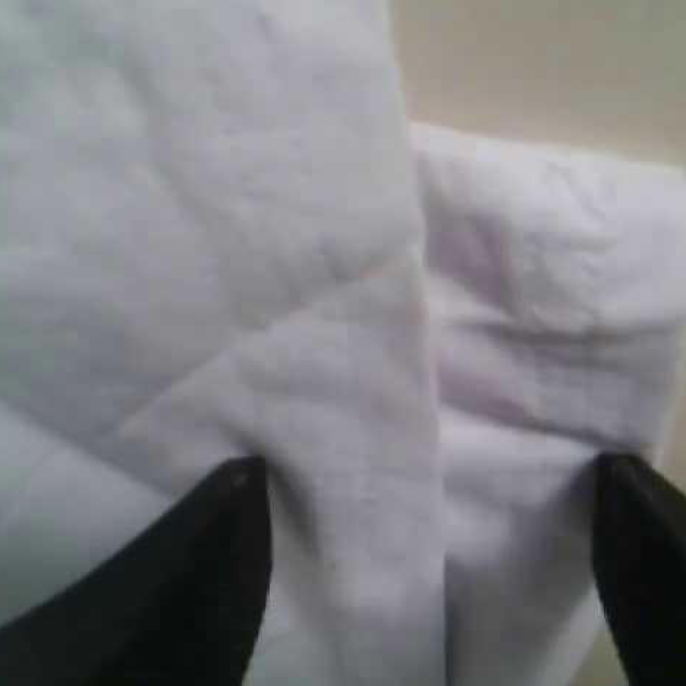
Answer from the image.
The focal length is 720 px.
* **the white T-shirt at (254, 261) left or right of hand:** Left
